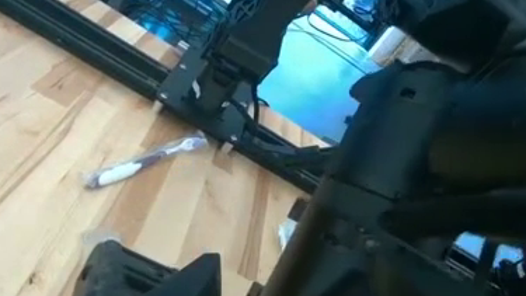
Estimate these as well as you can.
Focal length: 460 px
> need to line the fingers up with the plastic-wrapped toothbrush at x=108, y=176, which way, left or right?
left
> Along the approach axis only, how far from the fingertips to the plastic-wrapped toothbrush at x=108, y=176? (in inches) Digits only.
13.2
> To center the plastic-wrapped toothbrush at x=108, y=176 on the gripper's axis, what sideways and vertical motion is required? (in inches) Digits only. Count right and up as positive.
[-6.5, -3.4]
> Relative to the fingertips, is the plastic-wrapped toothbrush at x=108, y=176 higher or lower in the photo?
higher
